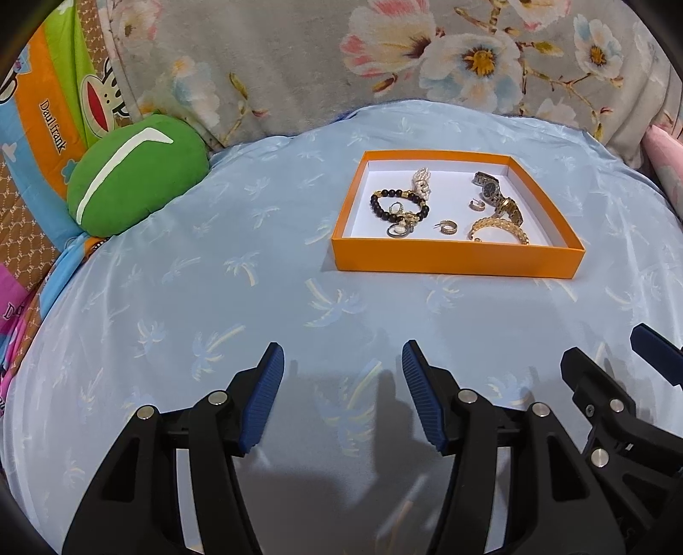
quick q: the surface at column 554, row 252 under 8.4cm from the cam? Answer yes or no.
no
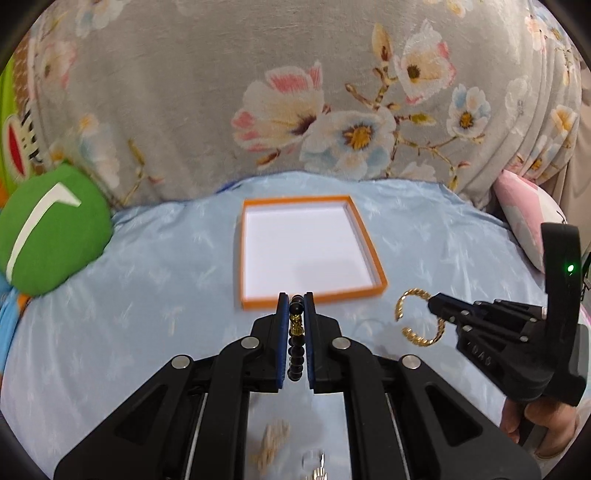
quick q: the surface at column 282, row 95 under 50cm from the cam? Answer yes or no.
yes
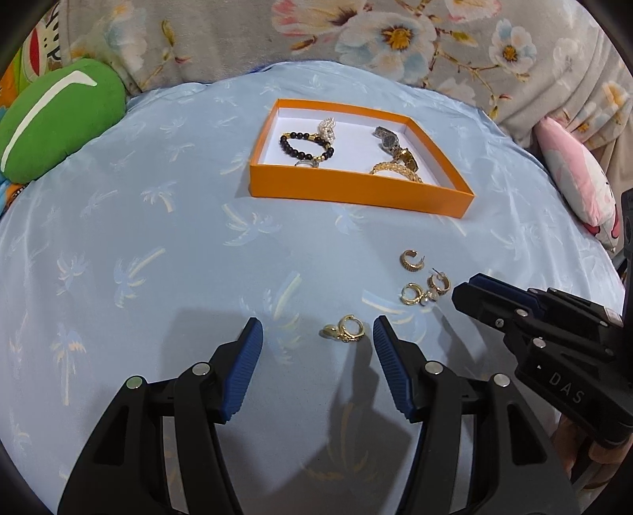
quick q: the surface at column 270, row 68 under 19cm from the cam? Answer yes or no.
no
